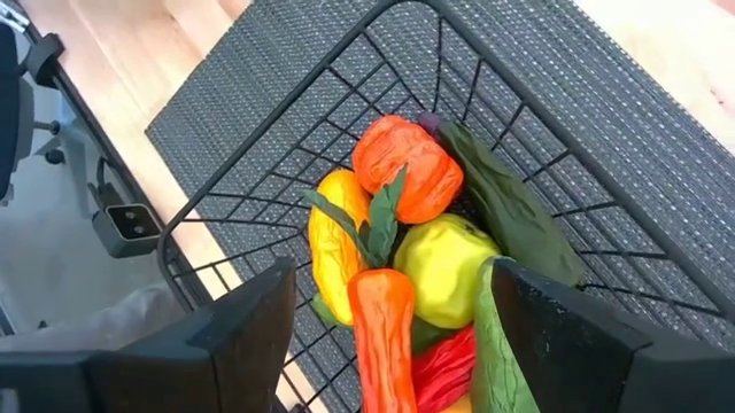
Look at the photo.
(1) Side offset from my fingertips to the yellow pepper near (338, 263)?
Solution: 2.8 cm left
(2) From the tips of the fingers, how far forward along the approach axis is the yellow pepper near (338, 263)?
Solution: About 12.7 cm
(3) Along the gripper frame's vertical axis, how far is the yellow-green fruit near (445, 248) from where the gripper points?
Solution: 4.8 cm down
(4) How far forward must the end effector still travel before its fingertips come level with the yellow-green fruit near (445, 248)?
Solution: About 11.2 cm
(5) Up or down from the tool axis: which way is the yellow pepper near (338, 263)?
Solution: Down
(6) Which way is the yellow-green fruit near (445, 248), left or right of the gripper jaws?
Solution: Right
